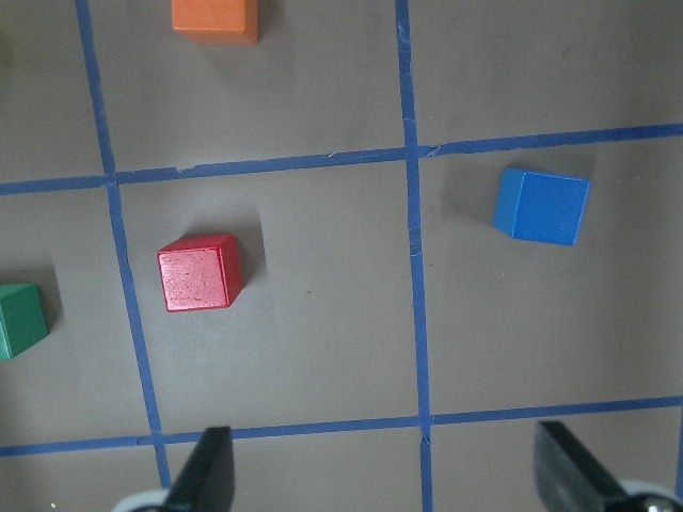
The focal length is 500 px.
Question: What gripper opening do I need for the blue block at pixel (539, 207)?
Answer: 6.3 cm

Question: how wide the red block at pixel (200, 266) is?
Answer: 6.2 cm

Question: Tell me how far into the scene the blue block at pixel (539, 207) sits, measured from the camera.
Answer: 35.3 cm

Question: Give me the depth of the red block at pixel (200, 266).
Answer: 36.6 cm

